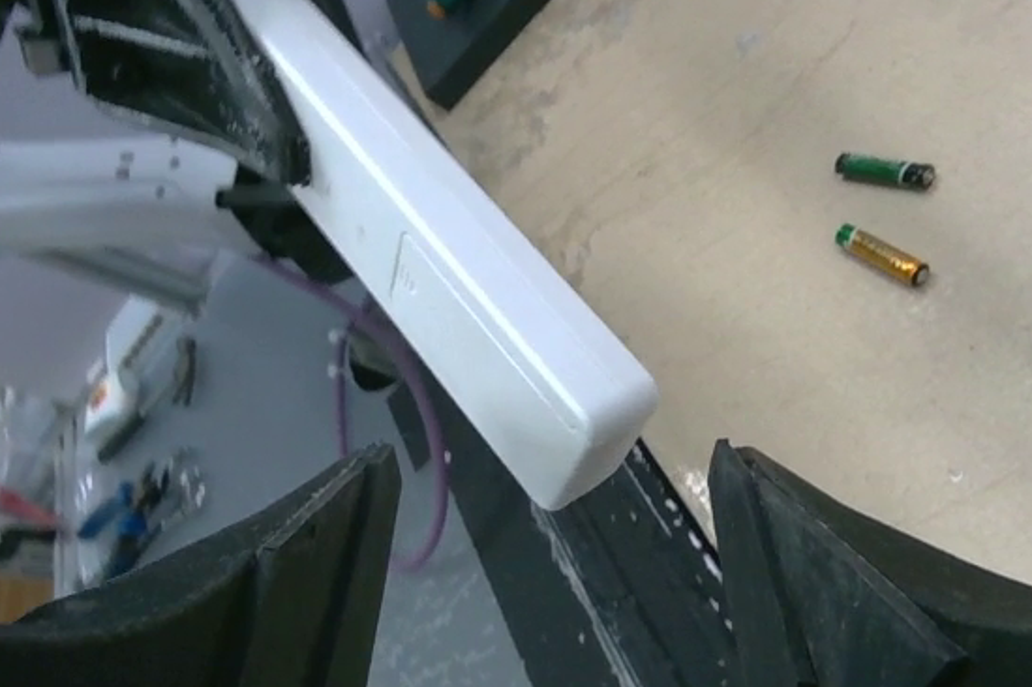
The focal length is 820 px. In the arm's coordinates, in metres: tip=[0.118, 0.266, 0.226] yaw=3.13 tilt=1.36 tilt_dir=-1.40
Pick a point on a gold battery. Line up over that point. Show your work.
Gold battery: at (867, 248)
Where the gripper would land: (565, 450)
Offset right in the picture ≈ -0.001 m
Offset up in the picture ≈ 0.135 m
Picture right, in the arm's axes = (cos(yaw), sin(yaw)) = (cos(3.13), sin(3.13)) = (-1.000, 0.012)
Picture up, in the arm's axes = (-sin(yaw), cos(yaw)) = (-0.012, -1.000)
Move = offset right * picture right + offset up * picture up = -0.001 * (-1.000, 0.012) + 0.135 * (-0.012, -1.000) = (-0.001, -0.135) m
Target = tip + move = (0.118, 0.266) + (-0.001, -0.135) = (0.117, 0.131) m
Distance to move = sqrt((-0.001)^2 + (-0.135)^2) = 0.135 m
Lined up to begin with (within 0.02 m)? 0.135 >= 0.02, so no
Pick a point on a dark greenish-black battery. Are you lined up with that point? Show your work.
Dark greenish-black battery: at (873, 169)
Where the gripper would land: (565, 450)
Offset right in the picture ≈ 0.009 m
Offset up in the picture ≈ 0.171 m
Picture right, in the arm's axes = (cos(yaw), sin(yaw)) = (cos(3.13), sin(3.13)) = (-1.000, 0.012)
Picture up, in the arm's axes = (-sin(yaw), cos(yaw)) = (-0.012, -1.000)
Move = offset right * picture right + offset up * picture up = 0.009 * (-1.000, 0.012) + 0.171 * (-0.012, -1.000) = (-0.011, -0.171) m
Target = tip + move = (0.118, 0.266) + (-0.011, -0.171) = (0.107, 0.095) m
Distance to move = sqrt((-0.011)^2 + (-0.171)^2) = 0.171 m
Lined up (within 0.02 m)? 0.171 >= 0.02, so no
